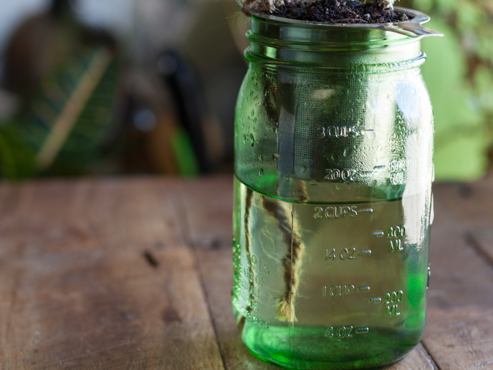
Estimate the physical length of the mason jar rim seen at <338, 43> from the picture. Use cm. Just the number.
9.1

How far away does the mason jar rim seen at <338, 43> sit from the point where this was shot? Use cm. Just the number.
50.8

